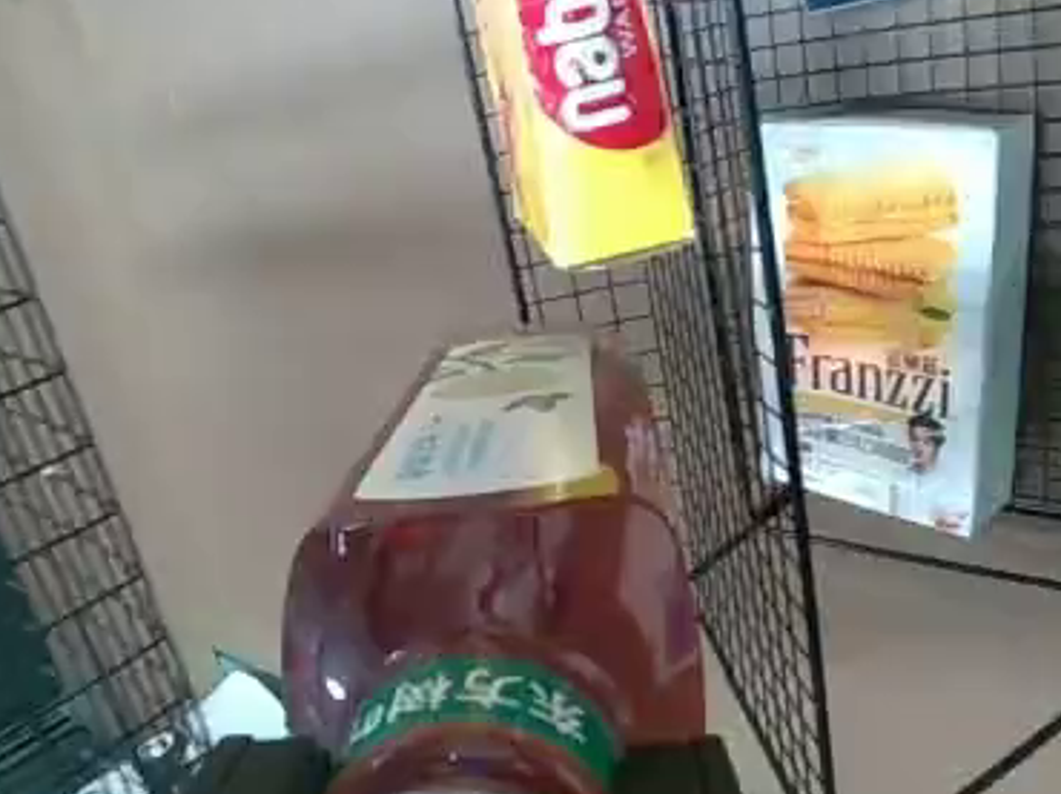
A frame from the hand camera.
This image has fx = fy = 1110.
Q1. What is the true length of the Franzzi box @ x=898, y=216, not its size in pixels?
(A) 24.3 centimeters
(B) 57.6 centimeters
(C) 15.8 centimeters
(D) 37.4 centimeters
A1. C

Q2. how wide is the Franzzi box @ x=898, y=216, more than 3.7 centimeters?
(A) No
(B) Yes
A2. B

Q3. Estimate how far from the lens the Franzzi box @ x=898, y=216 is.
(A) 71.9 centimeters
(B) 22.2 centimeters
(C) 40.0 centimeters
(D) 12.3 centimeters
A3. C

